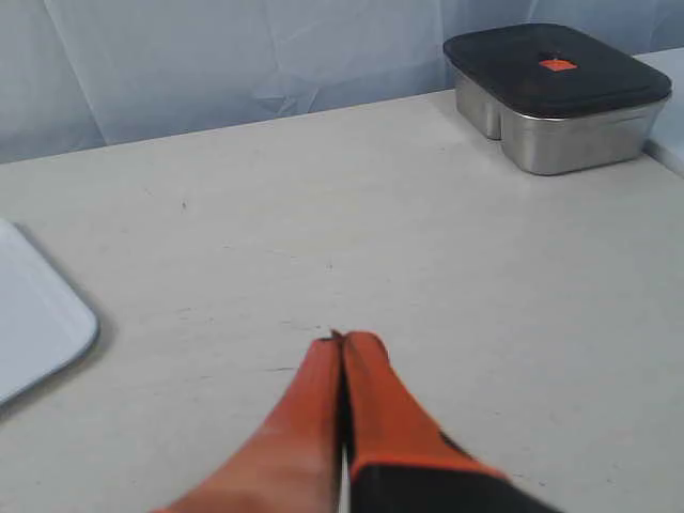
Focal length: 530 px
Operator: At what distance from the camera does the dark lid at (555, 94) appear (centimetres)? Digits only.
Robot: 46.4
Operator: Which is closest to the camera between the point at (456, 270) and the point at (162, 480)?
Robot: point at (162, 480)
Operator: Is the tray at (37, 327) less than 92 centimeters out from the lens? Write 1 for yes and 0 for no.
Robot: 1
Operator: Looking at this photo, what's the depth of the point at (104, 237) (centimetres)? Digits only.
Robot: 48.3
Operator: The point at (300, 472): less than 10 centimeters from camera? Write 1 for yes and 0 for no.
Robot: 1
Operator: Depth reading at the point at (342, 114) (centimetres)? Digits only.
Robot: 65.4
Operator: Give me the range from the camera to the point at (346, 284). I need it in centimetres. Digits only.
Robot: 39.5
